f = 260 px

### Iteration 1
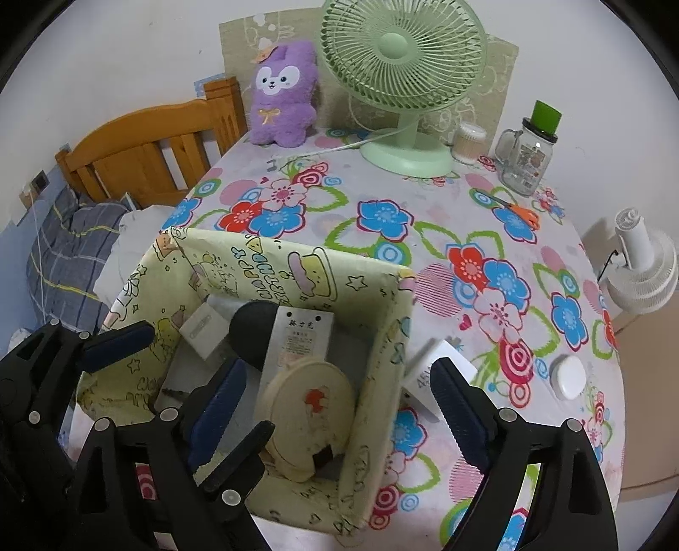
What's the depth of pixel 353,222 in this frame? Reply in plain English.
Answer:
Depth: 31.7 cm.
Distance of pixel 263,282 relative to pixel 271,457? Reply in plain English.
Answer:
12.6 cm or so.
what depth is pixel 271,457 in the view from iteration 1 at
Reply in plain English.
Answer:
That's 12.8 cm.
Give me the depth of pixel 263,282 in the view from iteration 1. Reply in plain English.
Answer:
Roughly 19.6 cm from the viewpoint.

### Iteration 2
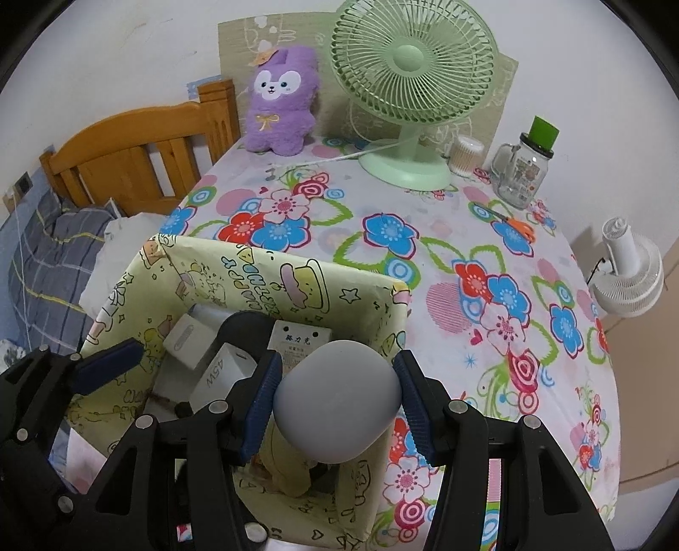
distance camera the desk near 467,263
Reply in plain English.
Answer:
30.4 cm from the camera.
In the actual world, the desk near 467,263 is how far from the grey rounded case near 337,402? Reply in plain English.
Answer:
Close to 27.7 cm.
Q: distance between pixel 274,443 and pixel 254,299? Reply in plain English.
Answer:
roughly 10.8 cm

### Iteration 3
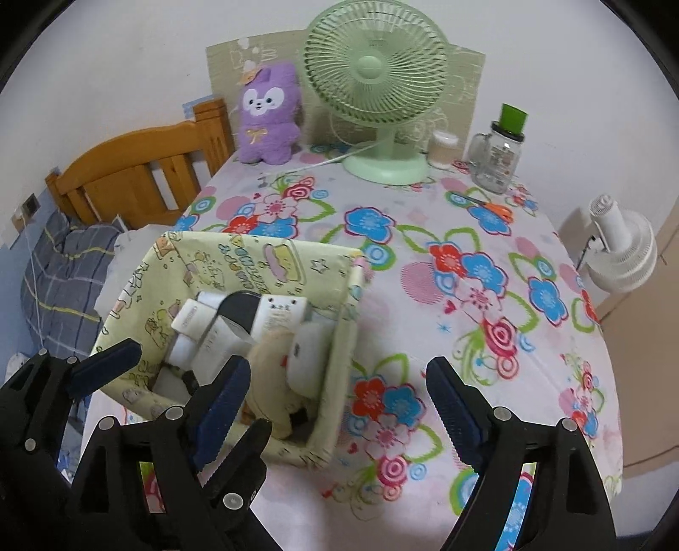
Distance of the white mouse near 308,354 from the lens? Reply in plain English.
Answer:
It's roughly 16.4 cm from the lens.
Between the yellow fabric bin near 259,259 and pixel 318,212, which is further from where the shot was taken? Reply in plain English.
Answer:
Pixel 318,212, it's more distant.
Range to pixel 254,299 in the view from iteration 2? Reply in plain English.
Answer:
I'd estimate 19.4 cm.
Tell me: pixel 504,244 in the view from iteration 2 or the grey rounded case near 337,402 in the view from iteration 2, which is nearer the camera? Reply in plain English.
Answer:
The grey rounded case near 337,402 in the view from iteration 2 is closer to the camera.
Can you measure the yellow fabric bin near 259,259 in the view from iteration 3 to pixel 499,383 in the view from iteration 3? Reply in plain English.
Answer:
That's roughly 26.6 cm.
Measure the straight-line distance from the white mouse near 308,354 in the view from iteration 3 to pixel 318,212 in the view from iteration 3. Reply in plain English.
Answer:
That's roughly 26.7 cm.
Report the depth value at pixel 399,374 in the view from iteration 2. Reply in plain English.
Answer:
I'd say 10.5 cm.
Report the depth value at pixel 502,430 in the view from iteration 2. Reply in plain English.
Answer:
6.5 cm from the camera.
